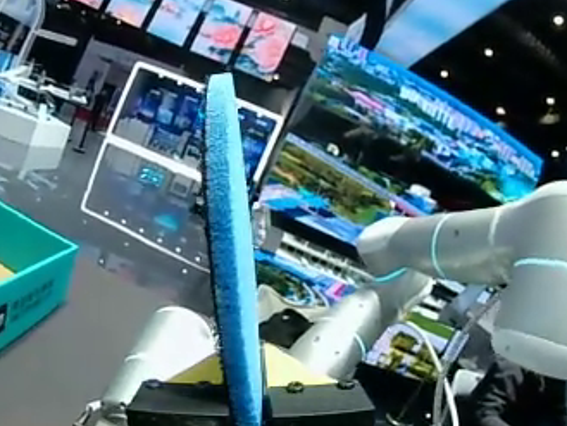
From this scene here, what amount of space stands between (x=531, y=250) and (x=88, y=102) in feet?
23.066

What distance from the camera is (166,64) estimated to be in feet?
20.386

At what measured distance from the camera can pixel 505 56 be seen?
496.0 cm

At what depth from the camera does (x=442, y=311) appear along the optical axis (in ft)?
7.674

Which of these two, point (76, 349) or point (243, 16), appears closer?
point (76, 349)

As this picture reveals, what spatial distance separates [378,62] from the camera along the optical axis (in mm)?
2263

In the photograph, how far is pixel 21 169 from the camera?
3.656 m

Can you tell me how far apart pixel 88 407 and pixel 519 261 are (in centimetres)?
49.5

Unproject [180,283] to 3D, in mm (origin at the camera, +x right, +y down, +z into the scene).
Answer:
(-1057, 726, 3596)

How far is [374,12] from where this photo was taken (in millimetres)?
5527

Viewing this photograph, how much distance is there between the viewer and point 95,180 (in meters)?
4.853

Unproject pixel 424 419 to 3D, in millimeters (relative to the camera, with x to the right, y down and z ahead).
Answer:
(1018, 1458, 2151)

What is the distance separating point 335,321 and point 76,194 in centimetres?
461.5

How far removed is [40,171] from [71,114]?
1852mm

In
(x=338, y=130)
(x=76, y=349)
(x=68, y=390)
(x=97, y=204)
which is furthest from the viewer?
(x=97, y=204)

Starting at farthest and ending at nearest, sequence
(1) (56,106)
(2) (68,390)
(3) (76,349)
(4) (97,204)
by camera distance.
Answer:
1. (1) (56,106)
2. (4) (97,204)
3. (3) (76,349)
4. (2) (68,390)

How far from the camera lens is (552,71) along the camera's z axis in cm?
458.5

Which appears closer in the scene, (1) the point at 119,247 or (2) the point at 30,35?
(1) the point at 119,247

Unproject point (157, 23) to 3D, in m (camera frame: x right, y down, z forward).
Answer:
(-2.343, -3.601, 5.954)

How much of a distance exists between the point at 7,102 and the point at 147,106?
2582 mm

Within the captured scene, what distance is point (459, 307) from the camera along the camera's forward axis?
217.6 centimetres

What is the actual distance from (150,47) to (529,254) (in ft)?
23.544

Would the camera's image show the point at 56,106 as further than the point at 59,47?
No
